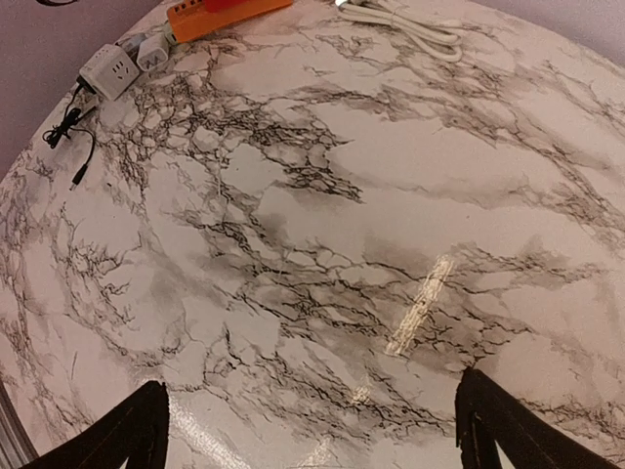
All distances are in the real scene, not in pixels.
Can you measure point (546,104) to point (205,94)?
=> around 13.6 in
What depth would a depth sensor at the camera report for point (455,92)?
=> around 10.4 in
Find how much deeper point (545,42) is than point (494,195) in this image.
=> around 1.9 in
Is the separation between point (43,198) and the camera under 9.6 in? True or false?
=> false
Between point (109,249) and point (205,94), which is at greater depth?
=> point (205,94)
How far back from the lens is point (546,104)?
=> around 9.4 in
